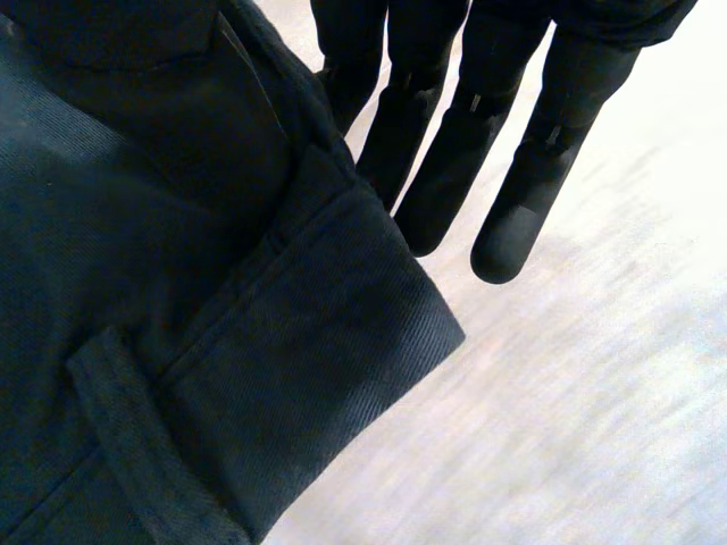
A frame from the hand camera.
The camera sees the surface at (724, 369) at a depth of 39.4 cm.
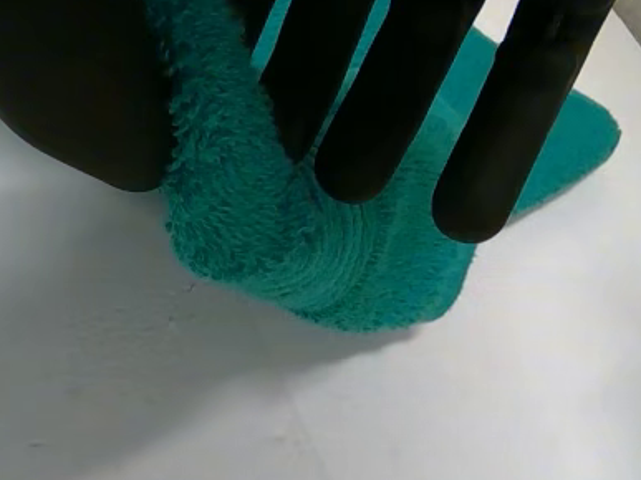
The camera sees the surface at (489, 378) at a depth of 24.2 cm.
